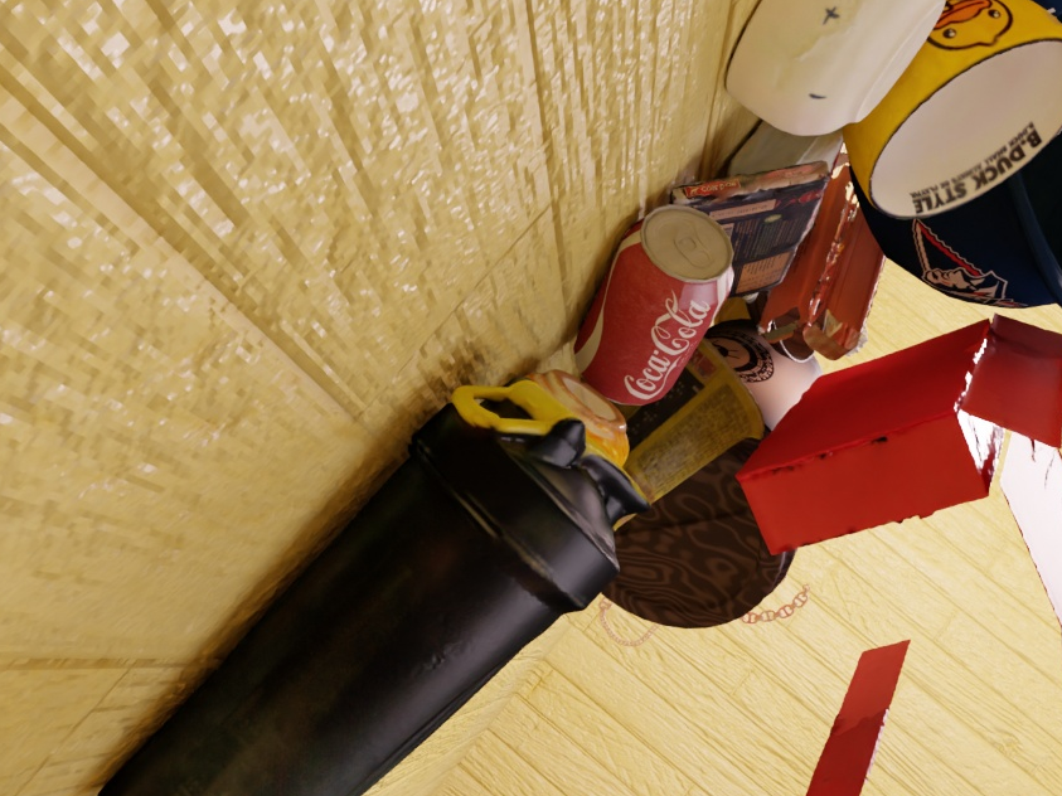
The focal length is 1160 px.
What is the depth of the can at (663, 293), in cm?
53.9
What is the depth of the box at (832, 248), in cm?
82.1
